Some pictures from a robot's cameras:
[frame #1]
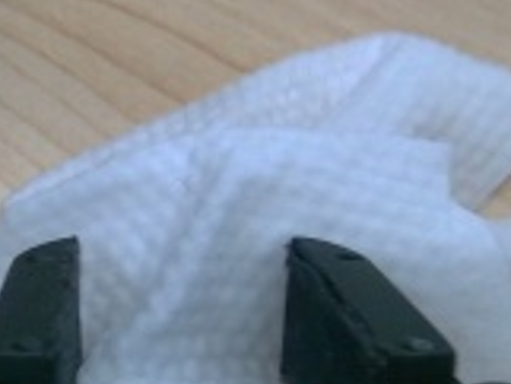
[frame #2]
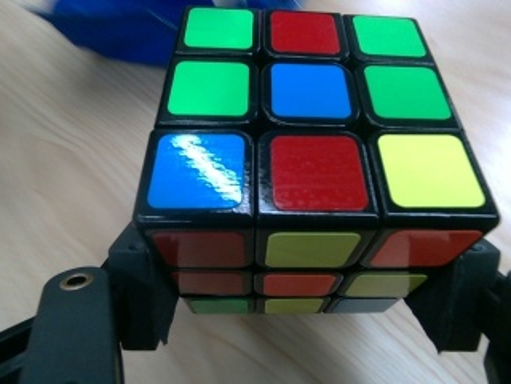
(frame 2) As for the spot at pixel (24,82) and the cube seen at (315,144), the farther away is the spot at pixel (24,82).
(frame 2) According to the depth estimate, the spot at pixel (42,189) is 15cm from the camera.
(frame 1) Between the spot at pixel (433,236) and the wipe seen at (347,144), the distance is 2cm.
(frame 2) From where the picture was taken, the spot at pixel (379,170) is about 6cm away.
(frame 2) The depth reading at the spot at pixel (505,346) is 6cm.
